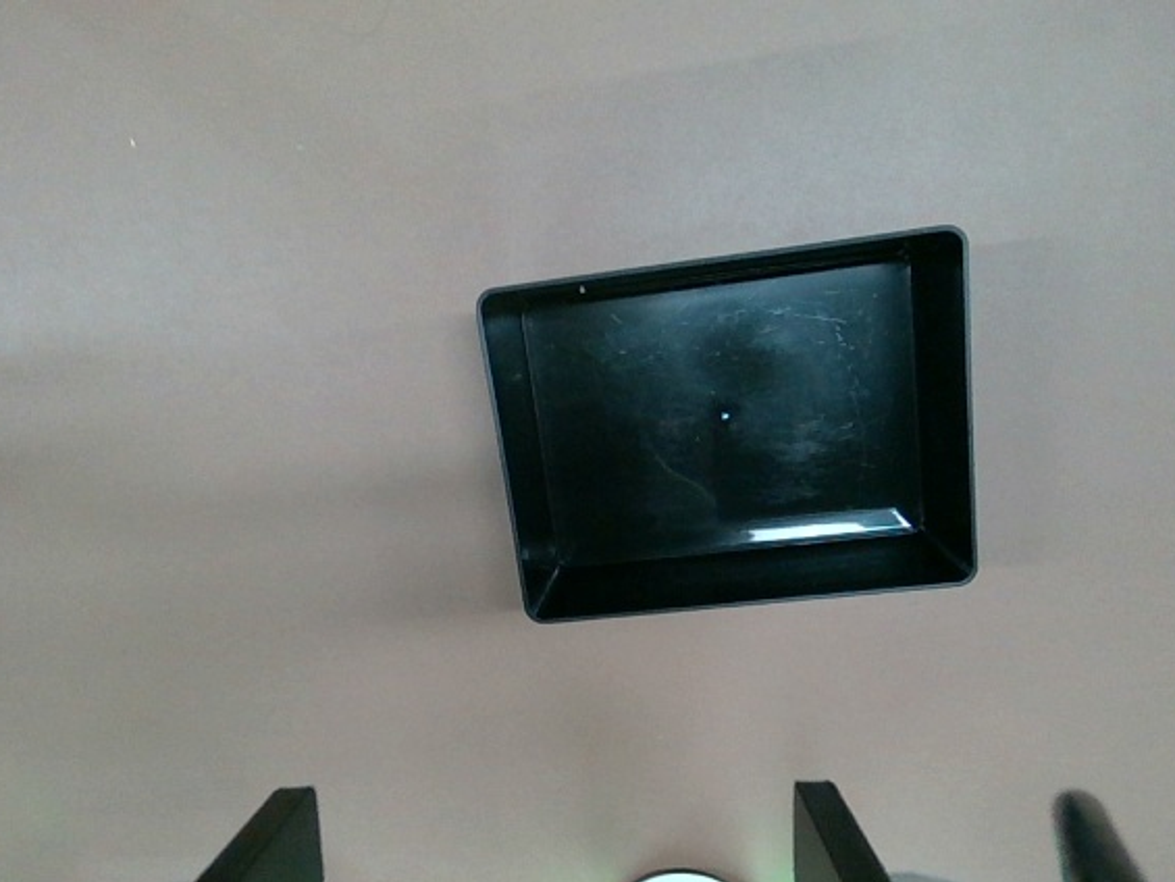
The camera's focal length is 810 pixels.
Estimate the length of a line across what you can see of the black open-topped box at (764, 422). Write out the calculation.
Real size ≈ 33.5 cm
Opposite edges: (501, 447), (967, 404)
Size in pixels = √((967 − 501)² + (447 − 404)²) = 468 px
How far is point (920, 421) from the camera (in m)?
0.628
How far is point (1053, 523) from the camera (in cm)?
63.9
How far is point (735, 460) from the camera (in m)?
0.654
